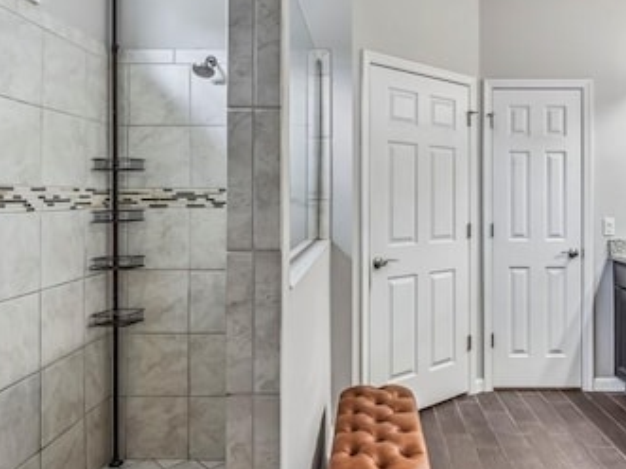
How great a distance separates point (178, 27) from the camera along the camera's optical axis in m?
2.54

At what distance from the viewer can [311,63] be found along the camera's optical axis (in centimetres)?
220

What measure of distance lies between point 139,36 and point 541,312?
289 cm

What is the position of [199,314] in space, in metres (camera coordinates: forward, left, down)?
(2.62, 0.53, 0.38)

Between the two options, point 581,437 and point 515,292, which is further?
point 515,292

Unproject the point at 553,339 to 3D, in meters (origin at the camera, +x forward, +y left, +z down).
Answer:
(3.28, -1.62, 0.70)

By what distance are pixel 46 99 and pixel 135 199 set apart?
2.01 ft

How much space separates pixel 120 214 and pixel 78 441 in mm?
1013

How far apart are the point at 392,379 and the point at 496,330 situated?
2.91 ft

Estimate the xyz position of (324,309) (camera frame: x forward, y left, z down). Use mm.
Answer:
(2304, -67, 326)

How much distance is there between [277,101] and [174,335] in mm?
1777

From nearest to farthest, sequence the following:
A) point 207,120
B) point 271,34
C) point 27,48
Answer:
point 271,34
point 27,48
point 207,120

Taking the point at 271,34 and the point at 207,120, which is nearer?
the point at 271,34

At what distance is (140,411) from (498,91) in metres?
2.79

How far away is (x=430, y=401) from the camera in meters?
3.09

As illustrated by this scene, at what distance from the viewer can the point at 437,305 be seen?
10.2ft

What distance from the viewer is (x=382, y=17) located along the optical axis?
2755mm

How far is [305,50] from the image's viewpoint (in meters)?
2.00

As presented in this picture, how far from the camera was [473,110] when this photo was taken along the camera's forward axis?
3.20 metres

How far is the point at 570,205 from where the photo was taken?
10.5 feet

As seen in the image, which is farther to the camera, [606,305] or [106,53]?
[606,305]

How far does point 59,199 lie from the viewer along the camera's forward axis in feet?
7.39

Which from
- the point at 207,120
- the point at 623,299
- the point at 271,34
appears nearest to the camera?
the point at 271,34
